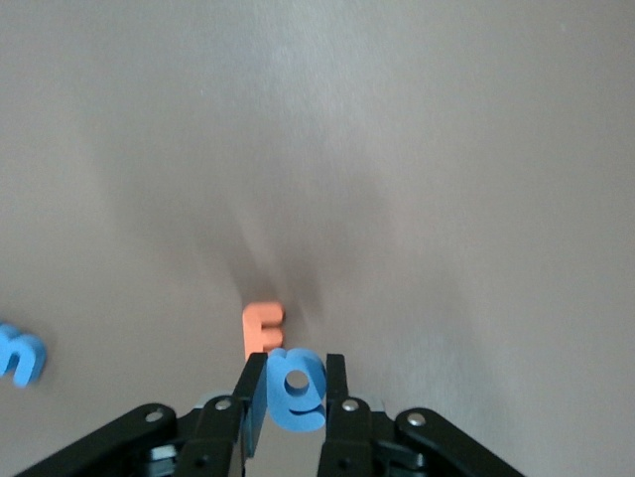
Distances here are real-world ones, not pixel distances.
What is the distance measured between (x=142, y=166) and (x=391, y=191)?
0.126 meters

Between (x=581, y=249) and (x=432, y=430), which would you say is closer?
(x=432, y=430)

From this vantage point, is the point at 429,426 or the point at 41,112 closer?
the point at 429,426

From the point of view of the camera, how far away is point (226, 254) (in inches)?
7.77

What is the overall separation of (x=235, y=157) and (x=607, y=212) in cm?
18.4

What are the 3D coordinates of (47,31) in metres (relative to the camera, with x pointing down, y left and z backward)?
(-0.104, 0.135, -0.189)

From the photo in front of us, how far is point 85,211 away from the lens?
0.652 feet

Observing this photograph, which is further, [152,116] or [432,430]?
[152,116]

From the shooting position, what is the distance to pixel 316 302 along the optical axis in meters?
0.198

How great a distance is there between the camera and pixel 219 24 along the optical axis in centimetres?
18.4

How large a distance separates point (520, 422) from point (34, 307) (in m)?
0.267

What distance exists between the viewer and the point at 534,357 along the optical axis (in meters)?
0.195

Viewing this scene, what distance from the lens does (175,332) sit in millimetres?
204

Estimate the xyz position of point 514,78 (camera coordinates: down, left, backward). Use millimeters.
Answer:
(-77, -91, -179)

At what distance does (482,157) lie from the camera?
0.606 ft

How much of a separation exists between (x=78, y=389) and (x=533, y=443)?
0.248 metres

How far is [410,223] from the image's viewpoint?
0.191 meters
